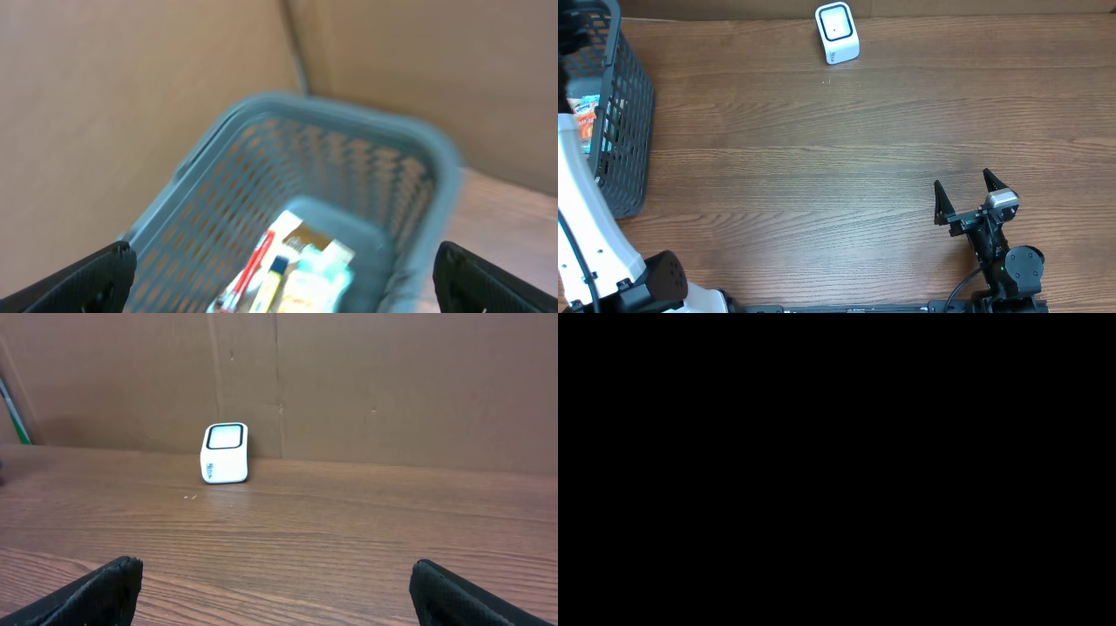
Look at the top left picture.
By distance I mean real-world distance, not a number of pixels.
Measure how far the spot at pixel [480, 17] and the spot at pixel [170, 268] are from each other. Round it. 51 cm
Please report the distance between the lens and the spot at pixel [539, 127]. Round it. 40 cm
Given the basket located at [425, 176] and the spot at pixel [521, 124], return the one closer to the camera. the basket located at [425, 176]
